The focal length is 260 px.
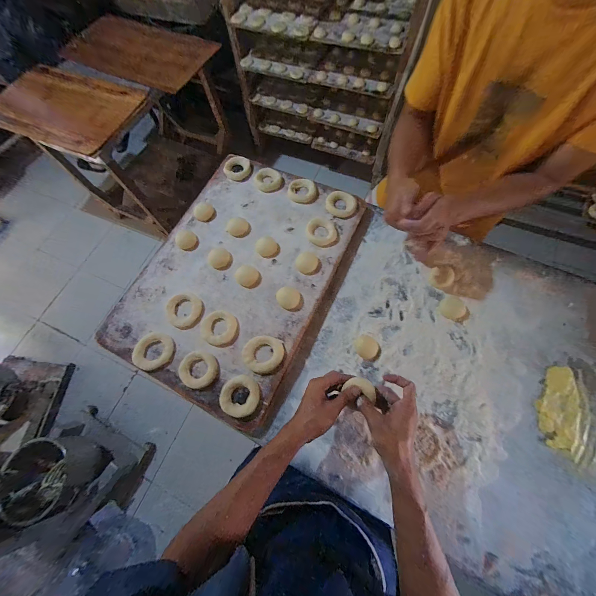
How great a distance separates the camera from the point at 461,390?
1.651ft

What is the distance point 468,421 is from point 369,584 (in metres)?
0.308

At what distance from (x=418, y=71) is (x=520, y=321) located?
59.2cm

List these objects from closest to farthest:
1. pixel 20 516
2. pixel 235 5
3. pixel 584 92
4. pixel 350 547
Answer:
pixel 350 547 < pixel 584 92 < pixel 20 516 < pixel 235 5

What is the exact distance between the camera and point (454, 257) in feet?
1.986

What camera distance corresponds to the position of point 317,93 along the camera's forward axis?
4.955ft

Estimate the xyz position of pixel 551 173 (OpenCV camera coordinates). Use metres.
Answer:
(0.520, -0.255, 0.525)

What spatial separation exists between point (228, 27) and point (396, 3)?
85.8cm

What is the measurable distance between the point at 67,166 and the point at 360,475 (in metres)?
2.040

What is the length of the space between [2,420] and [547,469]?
2229 mm

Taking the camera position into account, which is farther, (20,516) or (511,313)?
(20,516)

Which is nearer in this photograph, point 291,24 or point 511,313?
point 511,313

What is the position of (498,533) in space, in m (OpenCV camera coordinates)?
(0.337, 0.396, 0.431)

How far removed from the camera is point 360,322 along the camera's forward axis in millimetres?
575

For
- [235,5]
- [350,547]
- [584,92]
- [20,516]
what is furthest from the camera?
[235,5]

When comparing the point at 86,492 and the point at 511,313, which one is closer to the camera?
the point at 511,313

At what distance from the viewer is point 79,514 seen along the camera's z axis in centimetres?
119.4

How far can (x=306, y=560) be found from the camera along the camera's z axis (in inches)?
15.04

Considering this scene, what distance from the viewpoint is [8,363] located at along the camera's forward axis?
5.283 ft

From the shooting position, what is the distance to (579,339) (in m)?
0.535

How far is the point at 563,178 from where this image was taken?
53.1 cm

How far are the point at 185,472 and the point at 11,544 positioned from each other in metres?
0.659

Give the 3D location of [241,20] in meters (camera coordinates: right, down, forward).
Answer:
(-0.299, -1.476, 1.365)
